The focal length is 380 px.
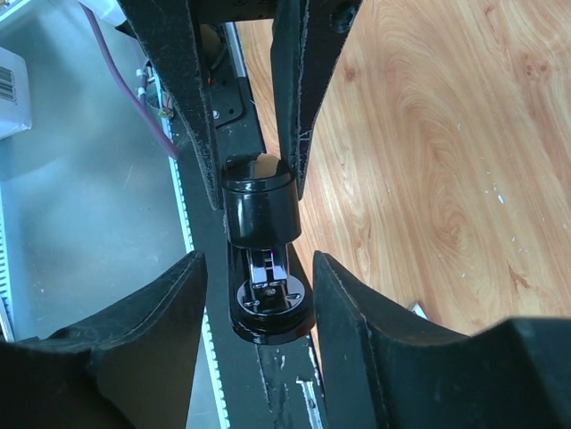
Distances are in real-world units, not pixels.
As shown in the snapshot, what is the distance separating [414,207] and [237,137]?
0.219 m

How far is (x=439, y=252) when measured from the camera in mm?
382

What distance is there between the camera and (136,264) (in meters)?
0.499

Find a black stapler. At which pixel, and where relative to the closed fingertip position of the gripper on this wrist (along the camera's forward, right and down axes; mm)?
[261, 210], offset (-15, 8, -19)

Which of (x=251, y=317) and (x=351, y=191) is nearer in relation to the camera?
(x=251, y=317)

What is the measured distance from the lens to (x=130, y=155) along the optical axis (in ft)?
1.701

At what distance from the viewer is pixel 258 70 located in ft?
1.526

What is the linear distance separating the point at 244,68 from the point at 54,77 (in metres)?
0.340

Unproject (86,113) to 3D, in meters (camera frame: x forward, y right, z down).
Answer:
(0.555, -0.301, -0.153)

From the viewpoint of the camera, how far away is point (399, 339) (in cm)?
6.3

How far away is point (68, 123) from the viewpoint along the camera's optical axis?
56.6 centimetres

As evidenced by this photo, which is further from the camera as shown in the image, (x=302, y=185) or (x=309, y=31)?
(x=302, y=185)

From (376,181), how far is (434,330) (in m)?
0.342

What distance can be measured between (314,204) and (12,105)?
0.501 metres

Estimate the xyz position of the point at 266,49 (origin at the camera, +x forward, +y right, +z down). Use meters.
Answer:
(0.464, -0.024, -0.201)

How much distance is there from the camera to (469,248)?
0.374 meters

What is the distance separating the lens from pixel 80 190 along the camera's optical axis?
545 millimetres

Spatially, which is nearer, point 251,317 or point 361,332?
point 361,332
